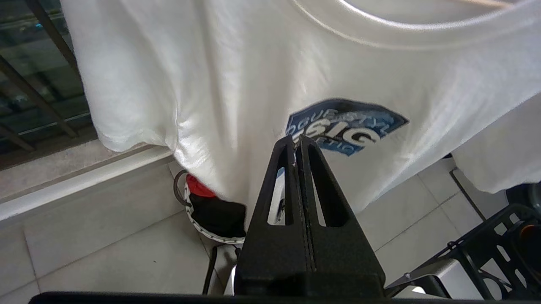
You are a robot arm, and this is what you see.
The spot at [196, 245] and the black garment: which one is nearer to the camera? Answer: The black garment sits closer.
